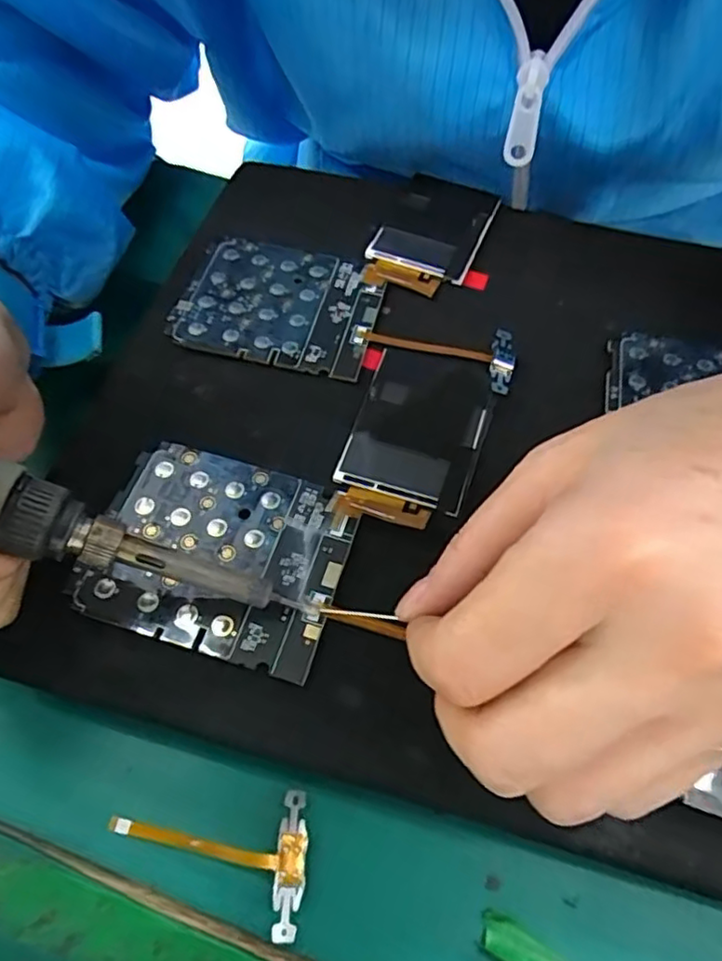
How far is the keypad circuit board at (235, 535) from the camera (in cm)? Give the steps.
Endpoints: (106, 511), (337, 588)
Actual size ≈ 7.5 cm
Apparent size = √((337 - 106)² + (588 - 511)²) = 243 px
Focal length ≈ 620 px
Depth = focal length · actual size / apparent size = 620 · 7.5 / 243 = 19.1 cm
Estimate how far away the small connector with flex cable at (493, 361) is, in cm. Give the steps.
Endpoints: (356, 328), (511, 382)
Actual size ≈ 6.3 cm
Apparent size = √((511 - 356)² + (382 - 328)²) = 164 px
Depth = focal length · actual size / apparent size = 620 · 6.3 / 164 = 23.8 cm
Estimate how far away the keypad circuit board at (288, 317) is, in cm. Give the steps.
Endpoints: (185, 288), (374, 326)
Actual size ≈ 7.6 cm
Apparent size = √((374 - 185)² + (326 - 288)²) = 193 px
Depth = focal length · actual size / apparent size = 620 · 7.6 / 193 = 24.4 cm
